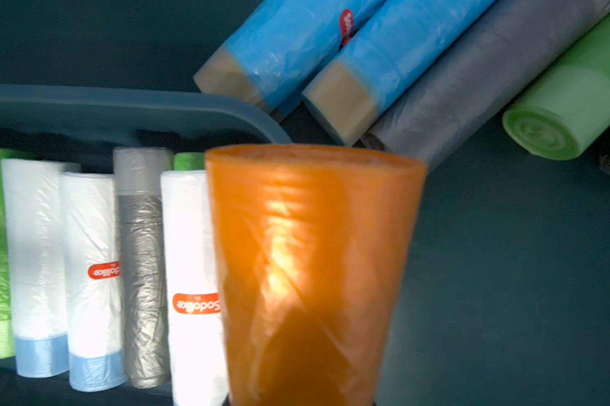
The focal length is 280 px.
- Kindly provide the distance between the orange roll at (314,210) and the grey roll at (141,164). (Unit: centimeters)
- 16.5 cm
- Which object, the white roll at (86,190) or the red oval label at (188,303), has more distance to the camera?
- the white roll
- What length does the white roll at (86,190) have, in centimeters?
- 14.4 cm
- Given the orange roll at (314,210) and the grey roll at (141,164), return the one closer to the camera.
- the orange roll
